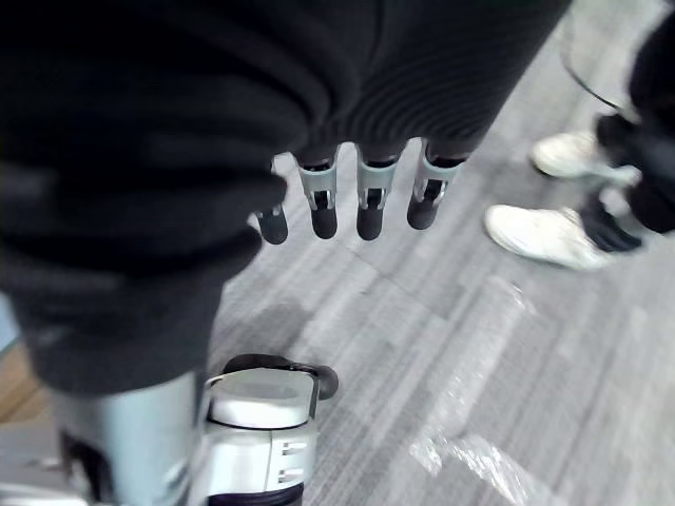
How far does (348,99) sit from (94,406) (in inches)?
3.84

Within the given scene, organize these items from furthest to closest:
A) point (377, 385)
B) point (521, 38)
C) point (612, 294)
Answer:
point (612, 294) → point (377, 385) → point (521, 38)

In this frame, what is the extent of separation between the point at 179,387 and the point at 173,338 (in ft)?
0.09

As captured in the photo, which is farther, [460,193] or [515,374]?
[460,193]

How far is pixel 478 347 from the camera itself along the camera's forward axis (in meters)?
0.57

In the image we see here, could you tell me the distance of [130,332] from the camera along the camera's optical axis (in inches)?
2.69

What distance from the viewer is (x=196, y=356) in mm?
85

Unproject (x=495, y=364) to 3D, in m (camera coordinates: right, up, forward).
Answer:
(0.294, -0.159, 0.565)

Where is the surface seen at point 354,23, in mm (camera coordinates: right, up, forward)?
(6, 45, 60)

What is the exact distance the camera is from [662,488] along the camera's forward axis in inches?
20.90

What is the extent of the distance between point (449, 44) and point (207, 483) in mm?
261

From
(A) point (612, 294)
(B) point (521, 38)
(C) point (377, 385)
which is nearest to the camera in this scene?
(B) point (521, 38)

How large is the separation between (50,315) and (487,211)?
701 mm

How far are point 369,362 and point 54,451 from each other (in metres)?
0.43

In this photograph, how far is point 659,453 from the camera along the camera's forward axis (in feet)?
1.79

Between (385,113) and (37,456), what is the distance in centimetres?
25.4

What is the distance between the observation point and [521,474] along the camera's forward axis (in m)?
0.52

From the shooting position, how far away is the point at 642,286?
62.9 centimetres

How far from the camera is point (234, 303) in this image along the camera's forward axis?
561mm

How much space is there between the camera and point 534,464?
20.75 inches

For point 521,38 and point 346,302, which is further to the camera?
point 346,302

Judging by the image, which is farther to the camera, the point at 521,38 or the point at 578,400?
the point at 578,400

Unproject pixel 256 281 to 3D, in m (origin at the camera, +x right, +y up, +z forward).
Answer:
(-0.111, -0.021, 0.573)
